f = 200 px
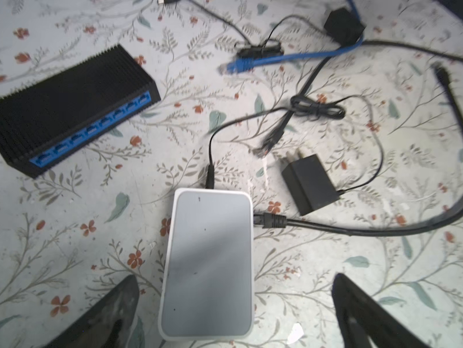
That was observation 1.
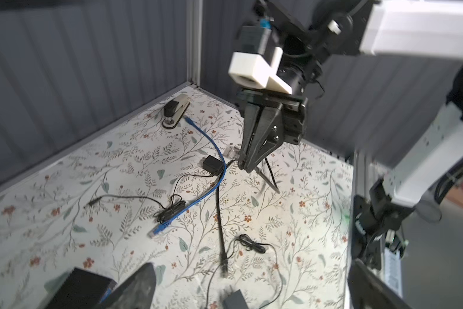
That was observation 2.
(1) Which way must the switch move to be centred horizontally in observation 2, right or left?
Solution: right
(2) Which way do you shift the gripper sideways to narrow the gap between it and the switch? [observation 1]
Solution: left
